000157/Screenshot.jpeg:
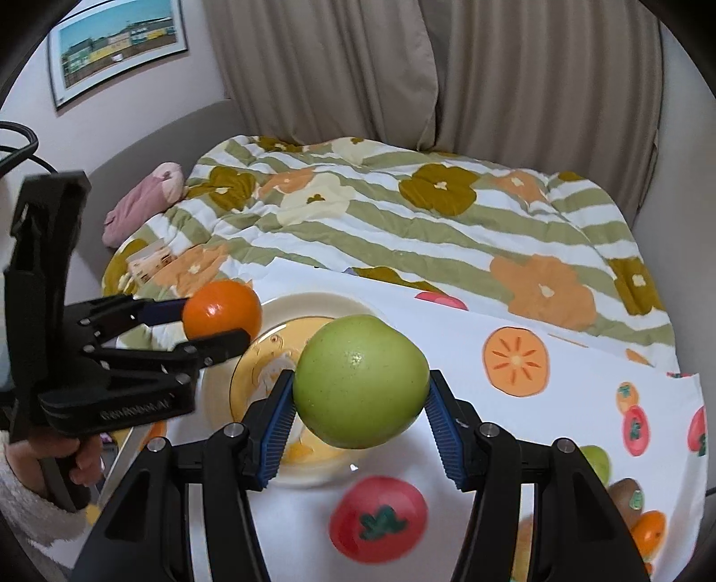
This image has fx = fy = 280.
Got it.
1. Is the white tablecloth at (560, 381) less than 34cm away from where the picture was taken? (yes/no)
Yes
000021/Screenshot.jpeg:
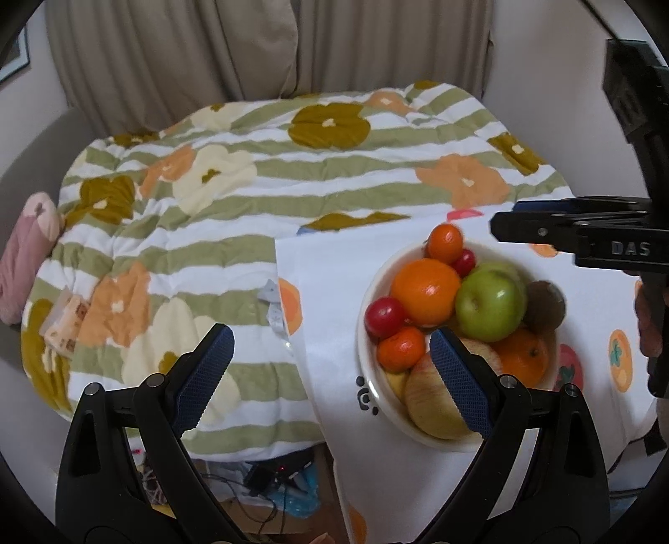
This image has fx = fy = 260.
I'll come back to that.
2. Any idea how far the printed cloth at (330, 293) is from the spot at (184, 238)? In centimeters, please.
47.1cm
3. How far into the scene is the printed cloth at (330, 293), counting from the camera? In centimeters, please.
24.5cm
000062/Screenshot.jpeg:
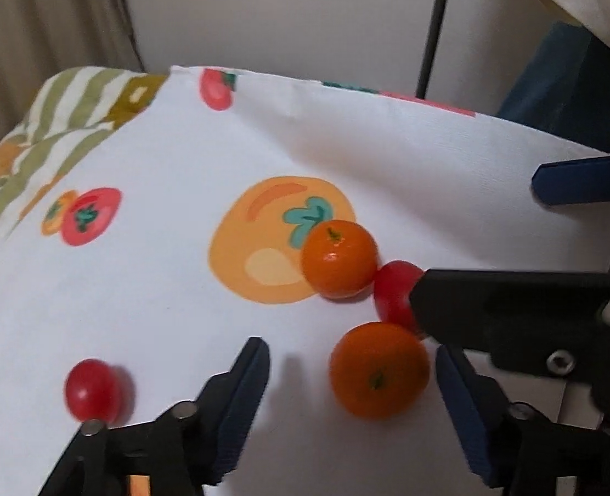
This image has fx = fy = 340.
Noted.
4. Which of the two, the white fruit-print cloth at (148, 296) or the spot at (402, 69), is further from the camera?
The spot at (402, 69)
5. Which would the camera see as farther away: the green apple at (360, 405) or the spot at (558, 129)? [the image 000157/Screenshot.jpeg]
The spot at (558, 129)
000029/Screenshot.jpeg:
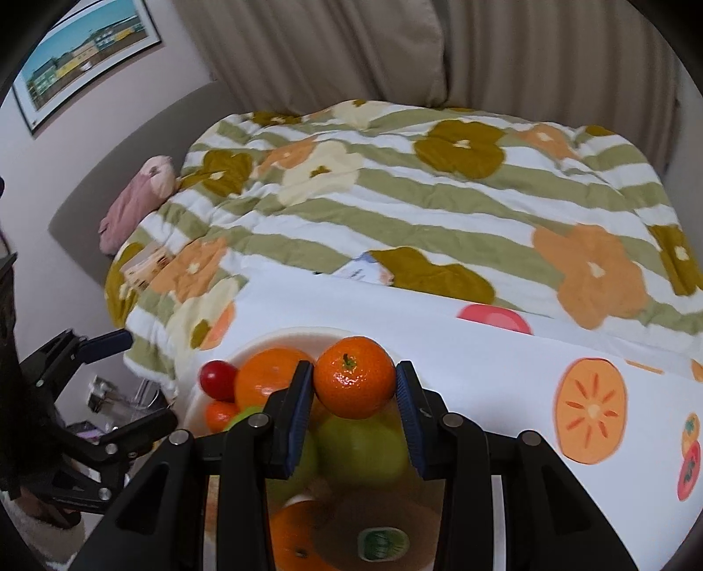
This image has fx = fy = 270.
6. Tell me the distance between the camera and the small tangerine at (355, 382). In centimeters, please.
10.4cm
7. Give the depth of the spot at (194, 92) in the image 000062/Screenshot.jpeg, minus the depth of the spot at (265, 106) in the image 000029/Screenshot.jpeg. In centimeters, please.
-77.6cm
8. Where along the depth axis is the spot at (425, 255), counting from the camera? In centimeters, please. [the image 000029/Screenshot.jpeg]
48.1cm
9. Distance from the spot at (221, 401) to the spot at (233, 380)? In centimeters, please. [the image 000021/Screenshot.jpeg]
5.0cm
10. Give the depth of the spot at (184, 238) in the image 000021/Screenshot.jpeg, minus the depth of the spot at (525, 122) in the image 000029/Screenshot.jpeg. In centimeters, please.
-12.8cm
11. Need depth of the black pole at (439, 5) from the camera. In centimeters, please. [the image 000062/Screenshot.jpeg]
31.6cm
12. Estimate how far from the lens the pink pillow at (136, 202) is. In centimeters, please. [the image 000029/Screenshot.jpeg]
63.7cm
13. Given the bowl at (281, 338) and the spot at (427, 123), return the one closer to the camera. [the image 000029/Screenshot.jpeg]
The bowl at (281, 338)
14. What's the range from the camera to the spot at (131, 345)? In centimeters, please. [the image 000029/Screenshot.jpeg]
16.8cm
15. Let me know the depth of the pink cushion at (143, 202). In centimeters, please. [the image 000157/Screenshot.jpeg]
70.0cm
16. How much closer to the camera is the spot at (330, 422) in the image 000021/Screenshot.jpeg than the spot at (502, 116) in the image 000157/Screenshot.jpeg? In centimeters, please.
63.8cm
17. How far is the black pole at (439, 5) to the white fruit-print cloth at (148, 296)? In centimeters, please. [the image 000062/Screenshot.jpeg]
43.3cm
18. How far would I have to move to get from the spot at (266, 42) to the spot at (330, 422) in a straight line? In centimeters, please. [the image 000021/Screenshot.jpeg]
107.0cm
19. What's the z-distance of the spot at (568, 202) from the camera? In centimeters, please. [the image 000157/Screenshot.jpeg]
70.5cm
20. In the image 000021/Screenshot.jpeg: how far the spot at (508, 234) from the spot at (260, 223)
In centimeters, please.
50.4cm
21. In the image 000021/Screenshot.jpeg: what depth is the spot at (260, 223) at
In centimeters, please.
55.6cm
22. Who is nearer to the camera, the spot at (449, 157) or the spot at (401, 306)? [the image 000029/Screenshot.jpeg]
The spot at (401, 306)
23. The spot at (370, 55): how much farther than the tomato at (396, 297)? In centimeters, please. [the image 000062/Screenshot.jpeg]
47.7cm
